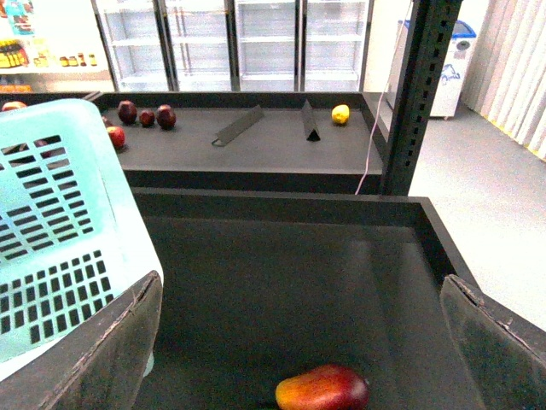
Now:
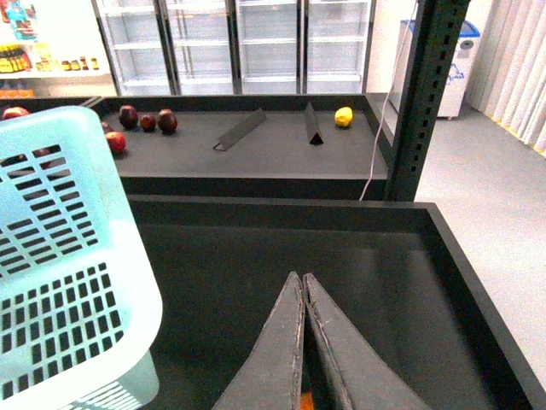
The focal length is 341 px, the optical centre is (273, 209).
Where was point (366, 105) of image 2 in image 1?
[363, 103]
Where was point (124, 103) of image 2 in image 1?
[123, 99]
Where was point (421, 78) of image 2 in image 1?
[416, 74]
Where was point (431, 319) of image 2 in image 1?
[423, 308]
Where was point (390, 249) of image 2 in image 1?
[384, 242]
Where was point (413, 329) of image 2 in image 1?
[405, 318]
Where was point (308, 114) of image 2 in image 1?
[305, 112]
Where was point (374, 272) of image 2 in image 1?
[369, 264]
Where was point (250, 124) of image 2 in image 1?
[248, 120]
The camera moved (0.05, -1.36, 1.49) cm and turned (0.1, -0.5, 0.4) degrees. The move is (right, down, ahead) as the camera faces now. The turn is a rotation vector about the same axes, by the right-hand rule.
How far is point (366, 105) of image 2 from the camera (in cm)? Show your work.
Match in image 1: (363, 103)
Lens distortion: small
Without the rotation = (363, 103) rotated by (-0.1, 0.5, -0.4) degrees = (365, 103)
Shift in y = 103 − 105 = -2 px, too small to triangulate
Estimated depth ≈ 138.5 cm
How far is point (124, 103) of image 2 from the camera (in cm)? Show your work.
Match in image 1: (123, 99)
Lens distortion: small
Without the rotation = (123, 99) rotated by (-0.1, 0.5, -0.4) degrees = (126, 101)
Shift in x = 126 − 124 = 2 px, too small to triangulate
Estimated depth ≈ 150.6 cm
